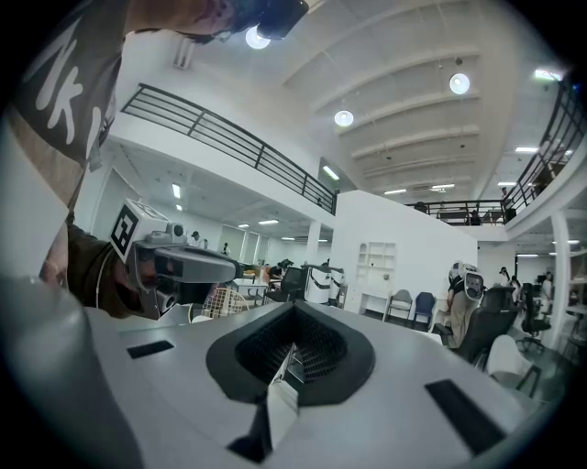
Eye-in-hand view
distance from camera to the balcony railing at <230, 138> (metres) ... 2.41
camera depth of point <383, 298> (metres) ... 2.72
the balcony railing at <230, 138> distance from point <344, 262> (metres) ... 4.10
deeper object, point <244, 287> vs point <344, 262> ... point <344, 262>
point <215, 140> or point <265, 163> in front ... point <215, 140>
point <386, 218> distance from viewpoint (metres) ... 3.24
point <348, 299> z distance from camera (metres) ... 2.98
